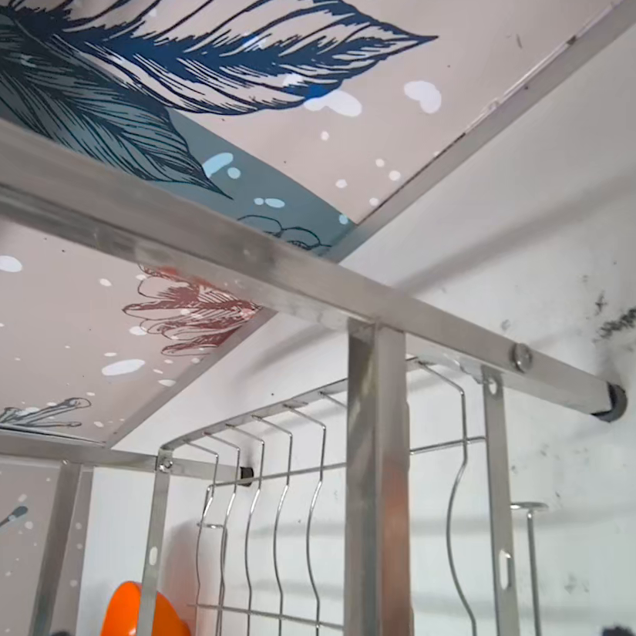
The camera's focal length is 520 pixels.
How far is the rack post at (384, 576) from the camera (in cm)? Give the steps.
True size: about 1.7 cm
Endpoints: (345, 576), (410, 577)
Apparent size = sqrt((410 - 345)^2 + (577 - 576)^2) = 65 px
Depth = focal length * true size / apparent size = 520 * 1.7 / 65 = 13.6 cm
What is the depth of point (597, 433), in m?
0.24
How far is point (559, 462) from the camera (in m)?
0.25
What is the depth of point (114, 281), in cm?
51.2
